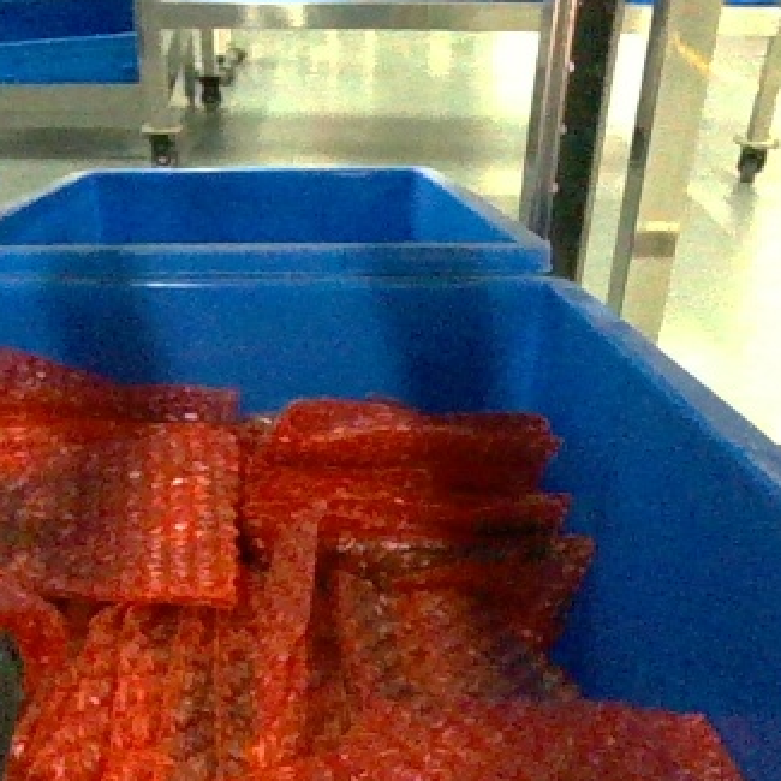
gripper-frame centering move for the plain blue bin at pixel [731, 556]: right 11.6 cm, down 10.6 cm
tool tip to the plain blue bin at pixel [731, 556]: 22.5 cm
